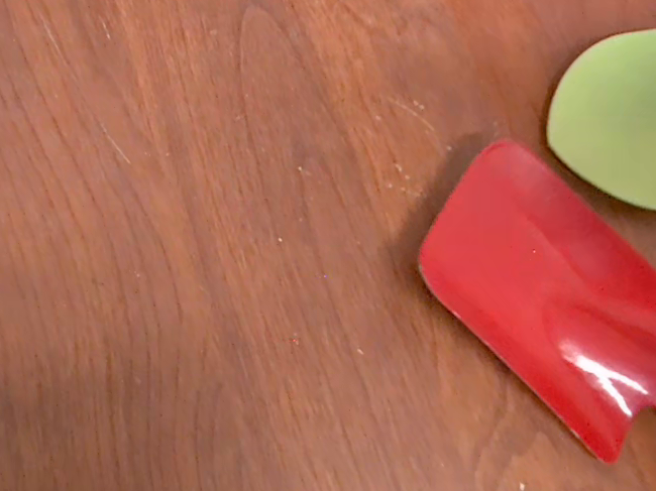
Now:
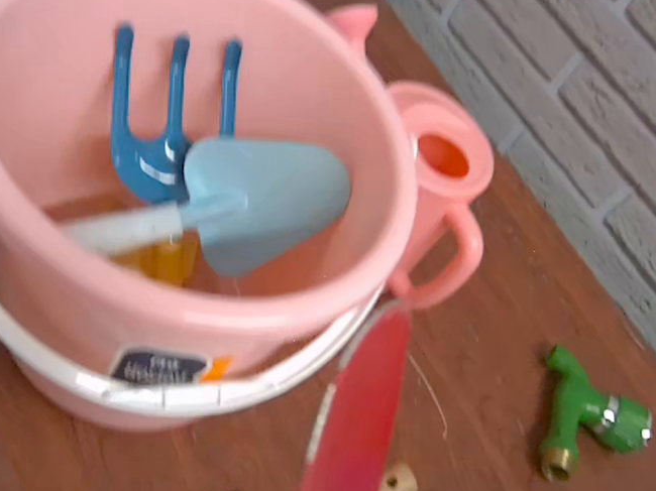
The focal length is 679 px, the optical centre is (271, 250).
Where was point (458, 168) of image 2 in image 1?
out of view
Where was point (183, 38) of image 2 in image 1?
out of view
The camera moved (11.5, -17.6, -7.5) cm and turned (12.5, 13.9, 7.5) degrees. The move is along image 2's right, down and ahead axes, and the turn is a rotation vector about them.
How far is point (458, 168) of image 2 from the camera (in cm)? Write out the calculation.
In image 1: out of view, so can't triangulate
Estimated depth ≈ 48.0 cm
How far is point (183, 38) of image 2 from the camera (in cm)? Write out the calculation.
In image 1: out of view, so can't triangulate
Estimated depth ≈ 39.7 cm
